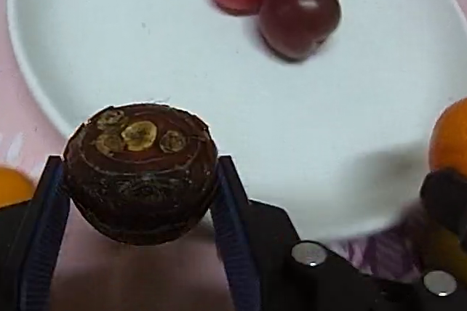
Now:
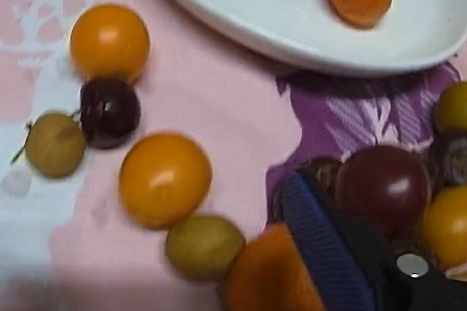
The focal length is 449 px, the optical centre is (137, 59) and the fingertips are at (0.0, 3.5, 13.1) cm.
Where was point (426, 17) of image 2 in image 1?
[423, 93]
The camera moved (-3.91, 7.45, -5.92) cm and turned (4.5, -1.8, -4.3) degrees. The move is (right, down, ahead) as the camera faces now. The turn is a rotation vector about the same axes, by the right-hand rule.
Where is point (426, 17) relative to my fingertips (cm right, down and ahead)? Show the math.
In image 1: (423, 93)
Lens distortion: too large to triangulate
Depth ≈ 26.4 cm
Right of the camera ≈ 20.1 cm
Down from the camera ≈ -2.9 cm
Offset = (right, down, depth) − fingertips = (20.1, -2.9, 26.4) − (0.0, 3.5, 13.1) = (20.1, -6.4, 13.3) cm
Between the fingers? no
